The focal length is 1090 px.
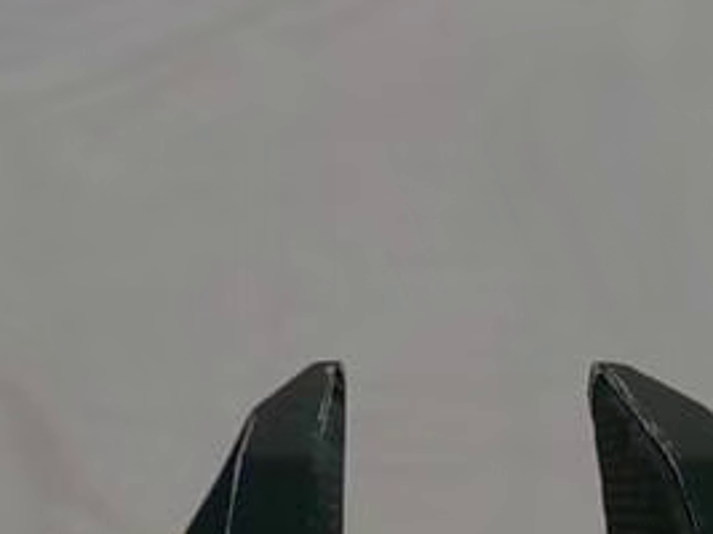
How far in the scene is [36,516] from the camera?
401mm

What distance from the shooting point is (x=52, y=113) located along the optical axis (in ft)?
1.769

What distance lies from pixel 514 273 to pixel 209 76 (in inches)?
7.68

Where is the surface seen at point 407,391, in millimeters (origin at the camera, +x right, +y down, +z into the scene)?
(21, 50, 439)

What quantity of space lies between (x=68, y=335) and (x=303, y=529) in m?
0.389

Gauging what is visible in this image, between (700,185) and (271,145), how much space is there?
0.682 ft

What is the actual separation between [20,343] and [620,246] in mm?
264

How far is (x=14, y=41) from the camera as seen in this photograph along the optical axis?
57.6cm

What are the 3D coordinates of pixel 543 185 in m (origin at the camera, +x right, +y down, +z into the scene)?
(0.089, -0.039, 0.516)

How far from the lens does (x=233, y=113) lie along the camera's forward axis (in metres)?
0.543

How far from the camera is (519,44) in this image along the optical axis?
1.916 feet

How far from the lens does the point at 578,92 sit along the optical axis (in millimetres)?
560

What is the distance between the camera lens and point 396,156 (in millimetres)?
526

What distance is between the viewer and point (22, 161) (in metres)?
0.516

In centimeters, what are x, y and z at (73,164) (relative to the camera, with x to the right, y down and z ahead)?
(-13.3, -4.9, 51.6)

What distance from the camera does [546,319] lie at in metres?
0.463
